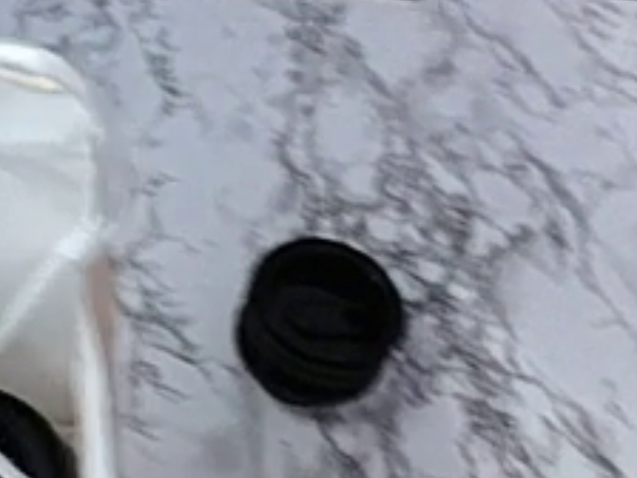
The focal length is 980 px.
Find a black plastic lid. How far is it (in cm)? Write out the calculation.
Location: (319, 328)
Edge pixels: (281, 398), (355, 251)
Apparent span = √((355 - 281)² + (398 - 251)²) = 165 px
Actual span ≈ 9.6 cm
Distance from the camera = focal length × actual span / apparent span = 980 × 9.6 / 165 = 57.0 cm
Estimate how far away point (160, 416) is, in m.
0.540
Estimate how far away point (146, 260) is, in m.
0.606
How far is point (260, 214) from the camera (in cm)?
63.7
